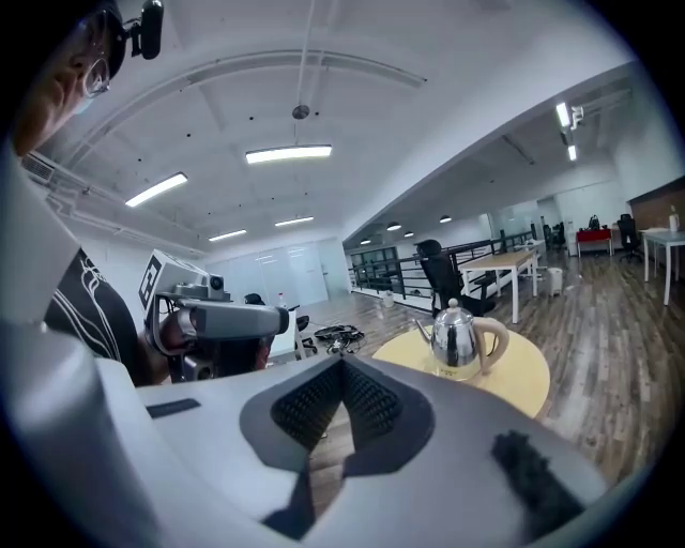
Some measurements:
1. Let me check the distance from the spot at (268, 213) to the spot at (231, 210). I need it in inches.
49.5
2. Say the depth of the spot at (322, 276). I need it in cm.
597.6
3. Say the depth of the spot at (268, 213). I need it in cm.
528.7
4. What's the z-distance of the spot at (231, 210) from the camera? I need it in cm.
449.3
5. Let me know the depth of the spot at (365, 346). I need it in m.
2.084
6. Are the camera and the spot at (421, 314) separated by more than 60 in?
yep
